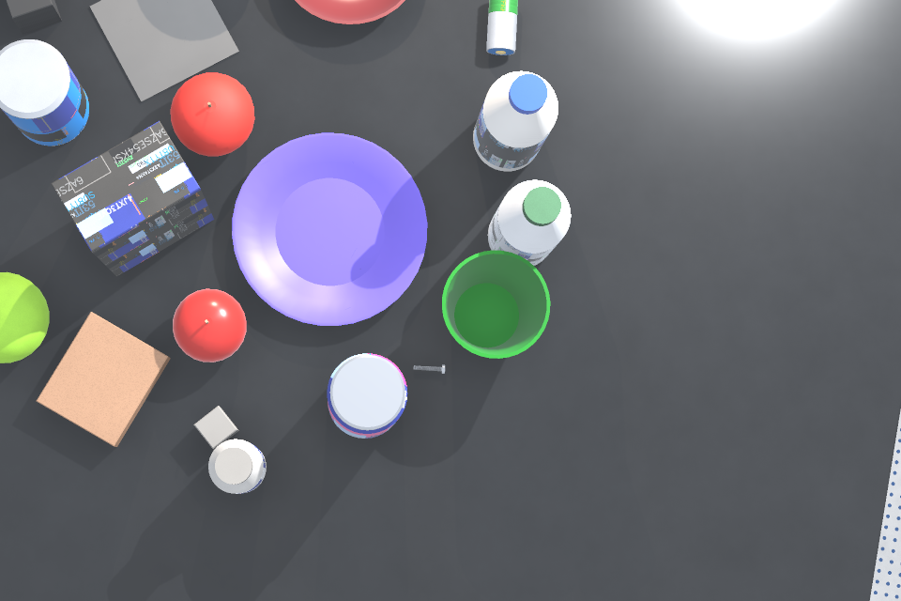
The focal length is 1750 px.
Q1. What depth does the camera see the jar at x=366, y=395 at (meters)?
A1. Around 1.39 metres.

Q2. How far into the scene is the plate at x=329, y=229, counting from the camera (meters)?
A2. Around 1.55 metres.

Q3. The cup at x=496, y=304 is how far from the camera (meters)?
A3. 1.55 metres.

